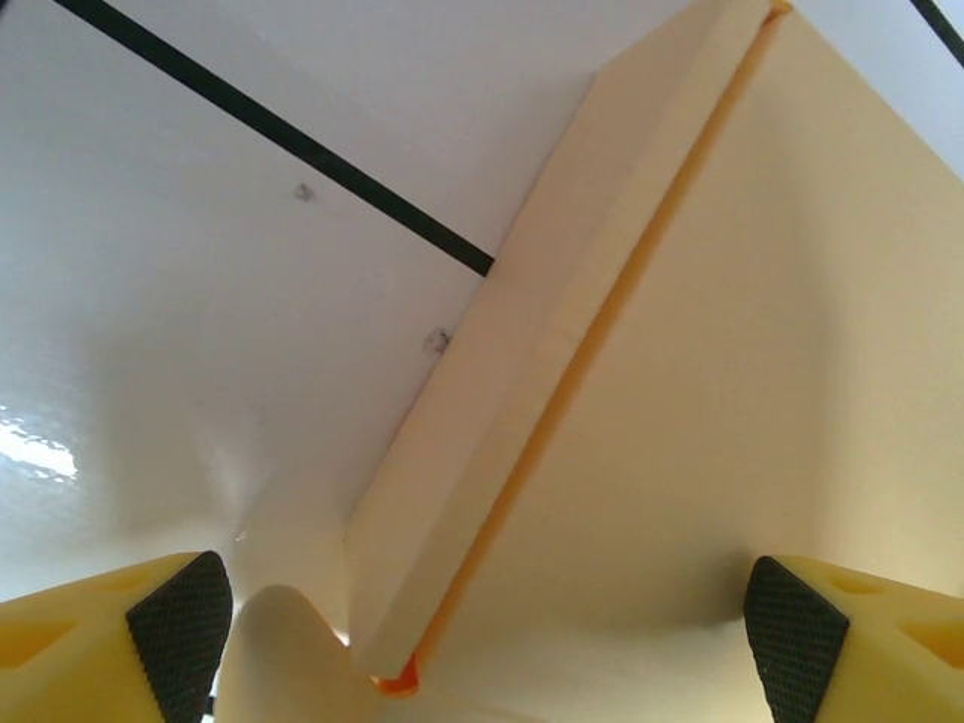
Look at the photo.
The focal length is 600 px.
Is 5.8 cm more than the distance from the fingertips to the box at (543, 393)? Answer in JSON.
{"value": true}
